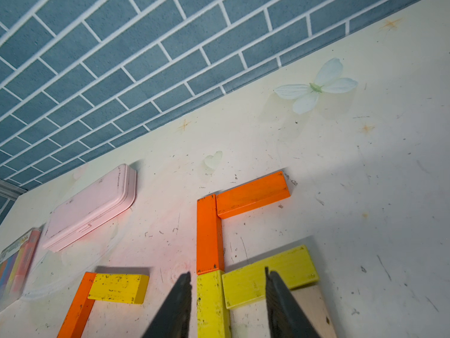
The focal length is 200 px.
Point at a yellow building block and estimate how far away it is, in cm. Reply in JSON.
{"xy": [245, 281], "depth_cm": 19.7}
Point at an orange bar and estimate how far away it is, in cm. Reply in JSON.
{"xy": [263, 191], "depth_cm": 24.0}
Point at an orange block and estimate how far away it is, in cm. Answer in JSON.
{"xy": [79, 310], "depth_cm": 27.1}
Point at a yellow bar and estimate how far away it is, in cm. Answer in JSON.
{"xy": [213, 317], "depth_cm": 19.1}
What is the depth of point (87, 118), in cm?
48.1
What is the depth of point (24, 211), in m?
0.570
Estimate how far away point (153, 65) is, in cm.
39.7
